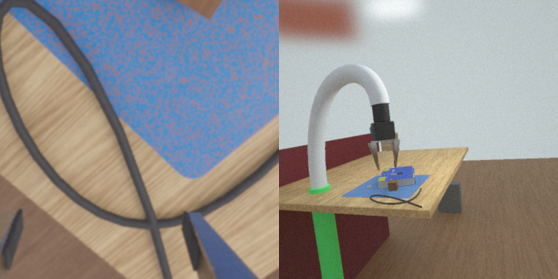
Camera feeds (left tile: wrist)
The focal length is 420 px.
the point at 127,77 distance from lens (millimeters) ... 245
estimated depth of the point at 88,224 (millimeters) ... 285
the point at 154,211 distance from viewpoint (millimeters) ... 277
the point at 174,33 z distance from camera (millimeters) ... 236
depth of the point at 274,67 (millimeters) ... 247
est. distance the point at 75,162 to the point at 127,77 (millimeters) ... 65
